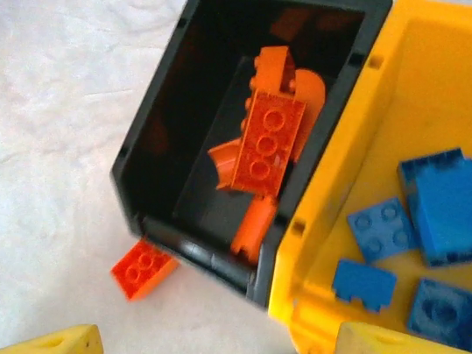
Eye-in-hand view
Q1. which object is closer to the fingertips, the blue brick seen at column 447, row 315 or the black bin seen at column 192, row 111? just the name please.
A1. the blue brick

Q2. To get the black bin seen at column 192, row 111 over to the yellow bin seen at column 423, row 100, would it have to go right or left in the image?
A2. right

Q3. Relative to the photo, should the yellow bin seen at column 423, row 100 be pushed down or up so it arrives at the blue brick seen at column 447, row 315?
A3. down

